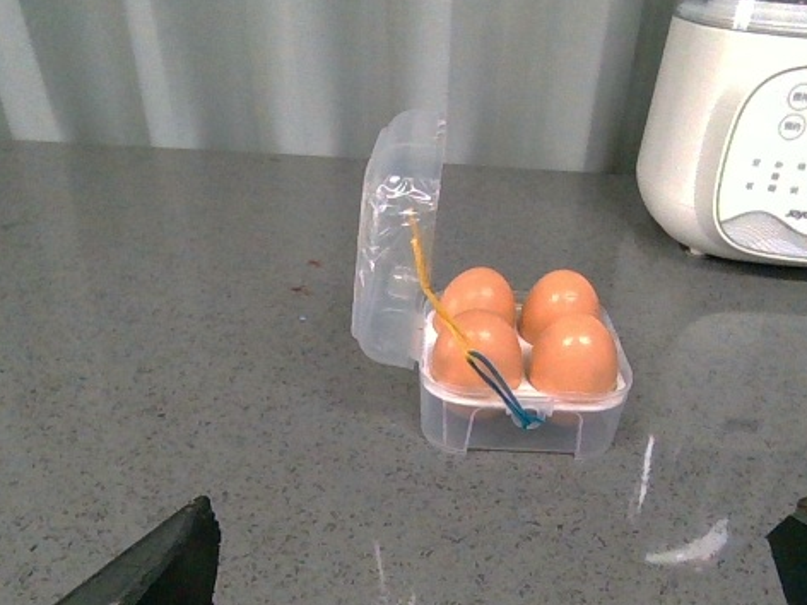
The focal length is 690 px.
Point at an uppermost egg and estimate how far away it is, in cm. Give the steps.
Position in the image: (563, 291)
Edges: (522, 315), (593, 285)
Size in the image = √((593 − 522)² + (315 − 285)²) = 77 px
Physical size ≈ 4.0 cm
Depth = focal length × physical size / size in the image = 690 × 4.0 / 77 = 35.8 cm
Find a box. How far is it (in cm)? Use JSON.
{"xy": [392, 317], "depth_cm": 30.1}
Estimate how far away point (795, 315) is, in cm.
47.6
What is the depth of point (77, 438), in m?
0.324
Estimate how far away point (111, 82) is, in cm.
72.6
